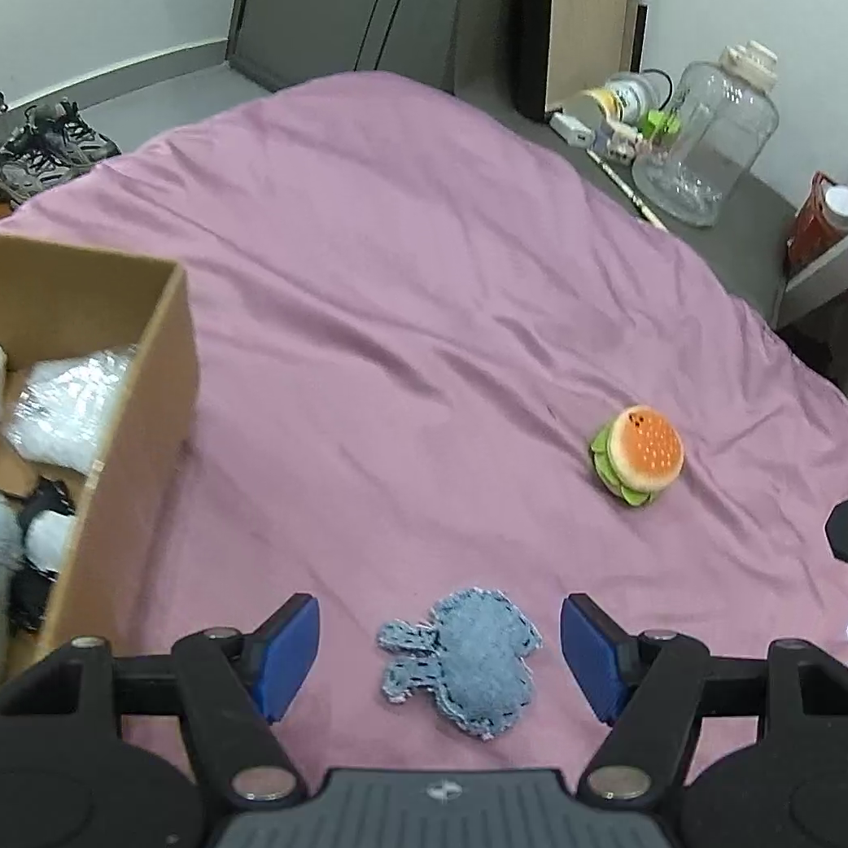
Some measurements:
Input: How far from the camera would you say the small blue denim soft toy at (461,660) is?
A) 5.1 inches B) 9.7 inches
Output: B)
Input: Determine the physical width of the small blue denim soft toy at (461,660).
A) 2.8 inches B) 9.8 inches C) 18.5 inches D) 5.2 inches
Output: A)
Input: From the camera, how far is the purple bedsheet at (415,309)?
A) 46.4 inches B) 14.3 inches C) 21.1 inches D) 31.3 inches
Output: B)
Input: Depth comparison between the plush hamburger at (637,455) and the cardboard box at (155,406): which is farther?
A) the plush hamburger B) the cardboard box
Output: A)
